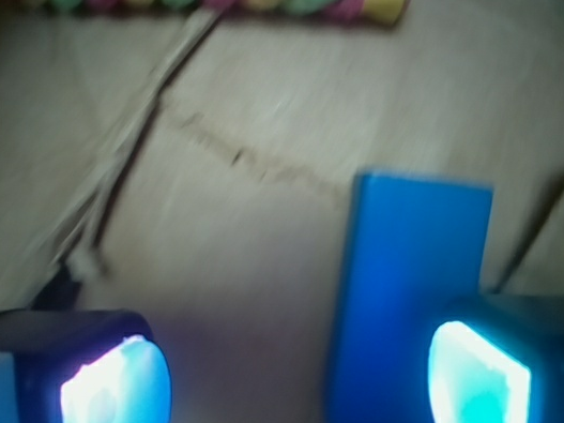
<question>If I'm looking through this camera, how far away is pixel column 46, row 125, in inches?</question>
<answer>~3.8 in</answer>
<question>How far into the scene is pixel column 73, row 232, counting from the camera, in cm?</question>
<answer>~9.2 cm</answer>
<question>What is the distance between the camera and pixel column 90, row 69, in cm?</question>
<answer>~9.5 cm</answer>
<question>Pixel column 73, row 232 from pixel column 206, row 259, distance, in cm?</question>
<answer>~3.6 cm</answer>
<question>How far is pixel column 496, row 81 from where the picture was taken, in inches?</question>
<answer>~3.5 in</answer>
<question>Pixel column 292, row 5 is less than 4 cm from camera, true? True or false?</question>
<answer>false</answer>
